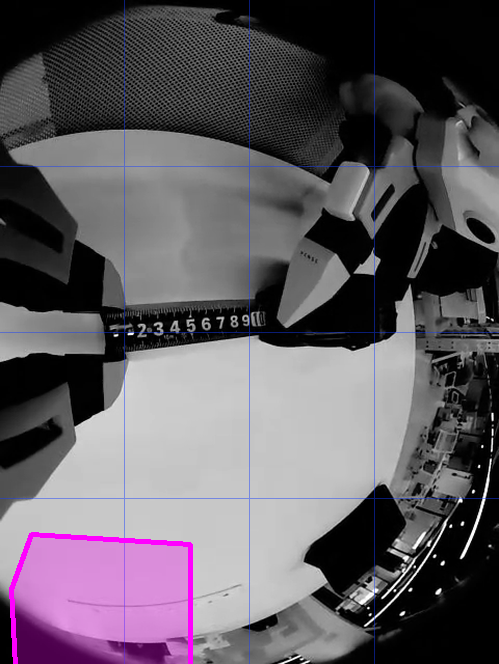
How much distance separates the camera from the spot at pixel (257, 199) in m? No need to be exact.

0.18 m

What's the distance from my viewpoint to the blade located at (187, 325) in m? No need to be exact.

0.12 m

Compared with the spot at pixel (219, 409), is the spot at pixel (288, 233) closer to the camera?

No

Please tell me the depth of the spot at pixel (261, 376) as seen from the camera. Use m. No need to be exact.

0.17 m

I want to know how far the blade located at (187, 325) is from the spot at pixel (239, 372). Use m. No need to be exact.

0.06 m

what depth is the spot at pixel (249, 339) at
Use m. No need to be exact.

0.17 m

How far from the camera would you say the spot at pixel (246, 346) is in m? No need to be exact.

0.17 m

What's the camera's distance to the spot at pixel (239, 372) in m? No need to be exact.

0.16 m

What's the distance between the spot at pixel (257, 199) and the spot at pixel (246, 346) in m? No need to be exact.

0.13 m

